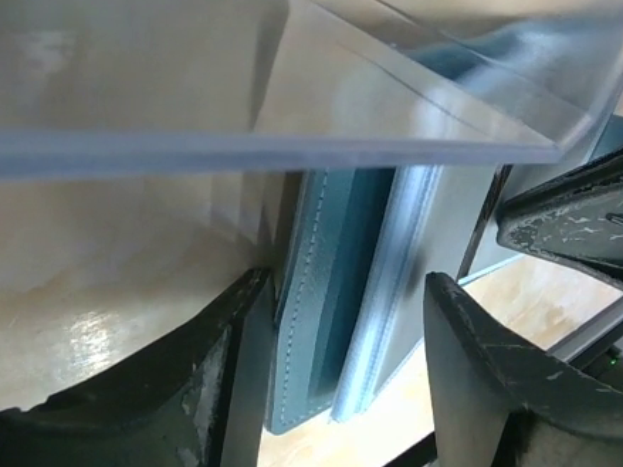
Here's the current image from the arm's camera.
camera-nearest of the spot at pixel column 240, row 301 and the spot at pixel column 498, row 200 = the spot at pixel column 240, row 301
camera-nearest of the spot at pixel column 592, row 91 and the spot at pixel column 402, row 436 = the spot at pixel column 592, row 91
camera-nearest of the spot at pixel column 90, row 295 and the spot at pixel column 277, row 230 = the spot at pixel column 90, row 295
